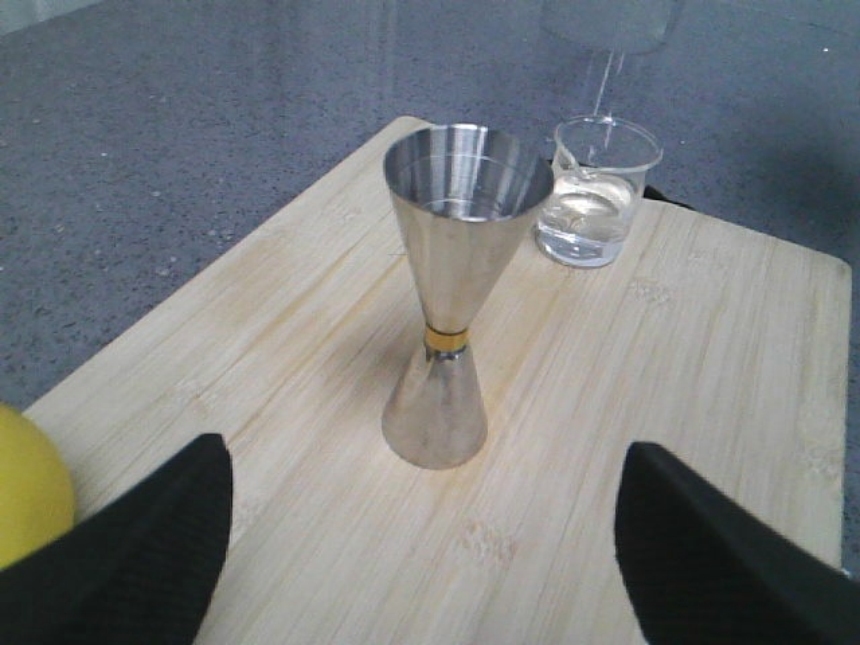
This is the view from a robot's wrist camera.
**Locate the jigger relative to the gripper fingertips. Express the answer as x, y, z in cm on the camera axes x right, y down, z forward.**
(1.1, -6.5, 8.2)

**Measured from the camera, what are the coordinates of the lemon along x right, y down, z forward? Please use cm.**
(-10.0, 5.1, 17.0)

